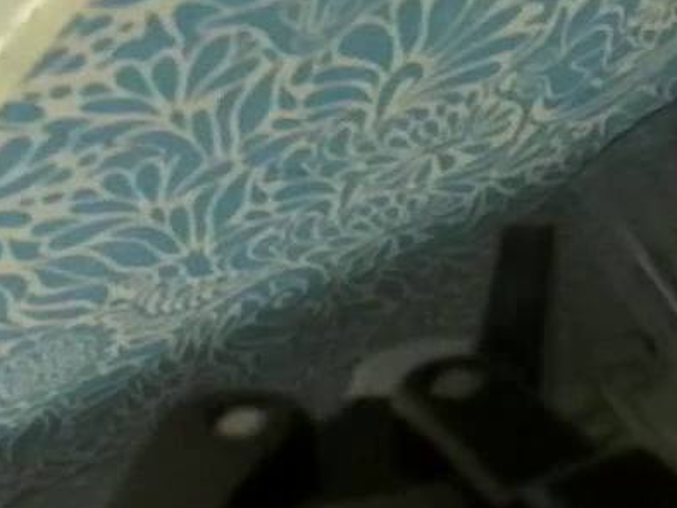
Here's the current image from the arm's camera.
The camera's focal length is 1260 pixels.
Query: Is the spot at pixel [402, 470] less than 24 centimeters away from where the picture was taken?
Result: yes
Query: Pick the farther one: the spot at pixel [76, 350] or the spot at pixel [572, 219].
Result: the spot at pixel [572, 219]
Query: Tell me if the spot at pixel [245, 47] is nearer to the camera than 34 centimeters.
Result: yes
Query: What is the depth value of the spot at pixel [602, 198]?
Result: 28.3 centimeters
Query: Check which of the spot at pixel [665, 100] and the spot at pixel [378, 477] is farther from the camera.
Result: the spot at pixel [665, 100]
